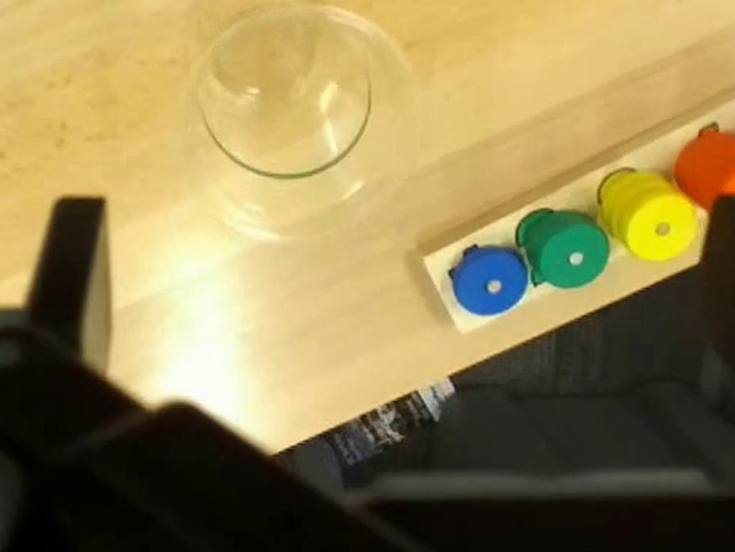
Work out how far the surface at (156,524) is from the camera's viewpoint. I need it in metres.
approximately 0.084 metres
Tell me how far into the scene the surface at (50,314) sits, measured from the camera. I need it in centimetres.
approximately 12.1 centimetres
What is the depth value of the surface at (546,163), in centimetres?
approximately 54.3 centimetres
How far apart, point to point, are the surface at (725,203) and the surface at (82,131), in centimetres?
approximately 37.8 centimetres
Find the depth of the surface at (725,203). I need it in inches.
approximately 6.4 inches
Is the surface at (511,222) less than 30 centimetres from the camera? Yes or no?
no
